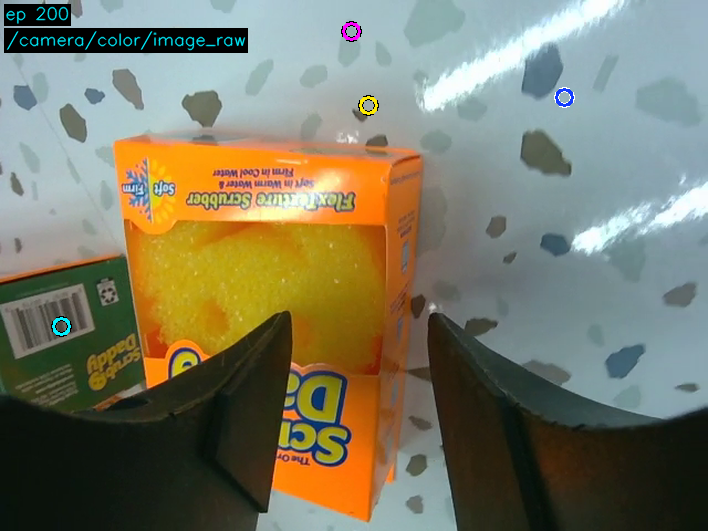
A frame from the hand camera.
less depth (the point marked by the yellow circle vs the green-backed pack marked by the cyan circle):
point marked by the yellow circle
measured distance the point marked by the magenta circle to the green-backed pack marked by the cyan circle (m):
0.172
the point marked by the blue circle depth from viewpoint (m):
0.137
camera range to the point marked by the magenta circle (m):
0.153
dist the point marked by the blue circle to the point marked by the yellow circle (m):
0.066
